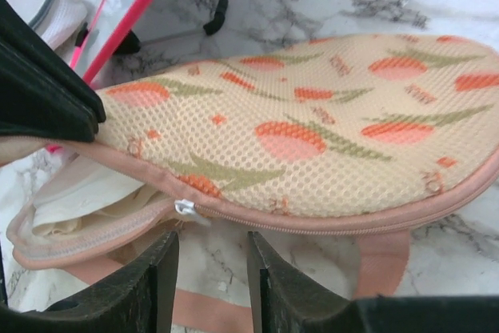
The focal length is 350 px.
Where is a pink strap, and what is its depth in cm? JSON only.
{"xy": [385, 248], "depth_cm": 14.2}
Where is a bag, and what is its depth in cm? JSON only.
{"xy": [345, 135], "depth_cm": 14.6}
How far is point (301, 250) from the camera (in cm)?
20.2
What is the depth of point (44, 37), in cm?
40.5
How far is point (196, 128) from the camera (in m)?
0.152
